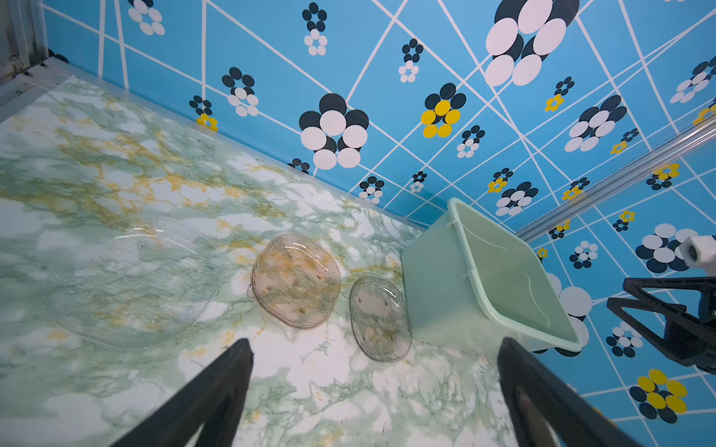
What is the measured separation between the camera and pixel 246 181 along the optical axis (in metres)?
0.48

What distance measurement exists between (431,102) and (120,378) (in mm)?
596

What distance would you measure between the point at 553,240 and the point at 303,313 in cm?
83.3

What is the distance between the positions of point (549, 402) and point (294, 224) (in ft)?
1.54

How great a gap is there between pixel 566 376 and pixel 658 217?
46.3 cm

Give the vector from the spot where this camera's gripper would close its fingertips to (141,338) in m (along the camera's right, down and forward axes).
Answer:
(-0.254, 0.083, 0.183)

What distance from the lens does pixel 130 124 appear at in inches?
15.90

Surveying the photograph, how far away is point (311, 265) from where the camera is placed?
46.5cm

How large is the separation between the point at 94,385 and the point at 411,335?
0.46 metres

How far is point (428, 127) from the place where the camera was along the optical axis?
56.6 cm

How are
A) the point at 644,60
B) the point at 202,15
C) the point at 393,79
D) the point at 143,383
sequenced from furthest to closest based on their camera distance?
the point at 644,60 > the point at 393,79 > the point at 202,15 > the point at 143,383

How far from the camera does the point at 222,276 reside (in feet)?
1.19

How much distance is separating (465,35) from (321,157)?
35.8 centimetres

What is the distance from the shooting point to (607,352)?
0.65m

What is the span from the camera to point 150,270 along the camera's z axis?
31.6 cm

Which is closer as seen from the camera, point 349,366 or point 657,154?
point 349,366

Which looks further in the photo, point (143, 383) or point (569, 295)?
point (569, 295)

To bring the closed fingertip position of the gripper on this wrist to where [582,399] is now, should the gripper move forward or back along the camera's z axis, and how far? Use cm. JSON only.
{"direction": "back", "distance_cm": 2.9}

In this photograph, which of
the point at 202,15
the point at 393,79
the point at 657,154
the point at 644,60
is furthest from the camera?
the point at 657,154

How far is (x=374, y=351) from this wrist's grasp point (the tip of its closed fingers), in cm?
39.9

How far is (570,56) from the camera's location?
49.1 cm

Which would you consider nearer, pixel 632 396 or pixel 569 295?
pixel 632 396

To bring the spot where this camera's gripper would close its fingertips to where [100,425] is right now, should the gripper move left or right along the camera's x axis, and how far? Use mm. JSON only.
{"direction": "left", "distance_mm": 249}

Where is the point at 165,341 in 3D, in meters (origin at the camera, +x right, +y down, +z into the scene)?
(-0.236, 0.142, 0.289)

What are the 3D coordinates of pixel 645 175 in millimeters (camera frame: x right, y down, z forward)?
(764, -89, 693)

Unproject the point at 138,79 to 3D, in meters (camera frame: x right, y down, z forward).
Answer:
(-0.389, -0.205, 0.419)

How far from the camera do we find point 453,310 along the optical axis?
442 mm
